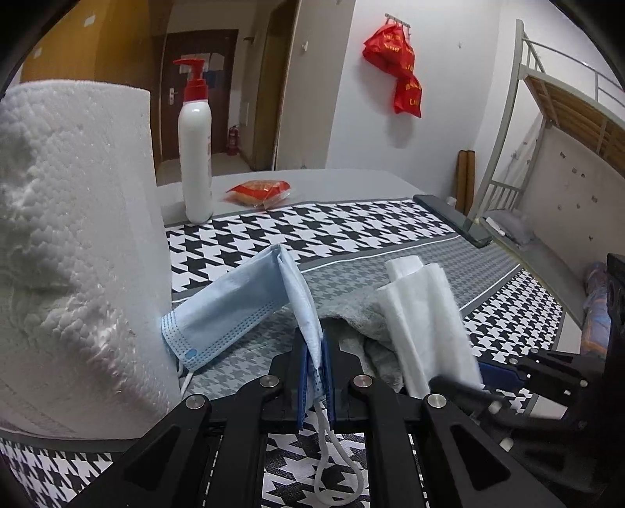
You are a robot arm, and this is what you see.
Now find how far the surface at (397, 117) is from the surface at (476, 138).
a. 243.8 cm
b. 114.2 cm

b. 114.2 cm

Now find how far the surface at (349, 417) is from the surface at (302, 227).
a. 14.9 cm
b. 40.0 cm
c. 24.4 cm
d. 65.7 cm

c. 24.4 cm

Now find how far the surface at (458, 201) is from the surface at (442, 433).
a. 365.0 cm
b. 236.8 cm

b. 236.8 cm

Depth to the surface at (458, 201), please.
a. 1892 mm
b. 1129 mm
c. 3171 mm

a. 1892 mm

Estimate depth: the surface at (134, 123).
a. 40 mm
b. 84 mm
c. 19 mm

b. 84 mm

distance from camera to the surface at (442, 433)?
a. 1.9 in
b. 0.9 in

a. 1.9 in

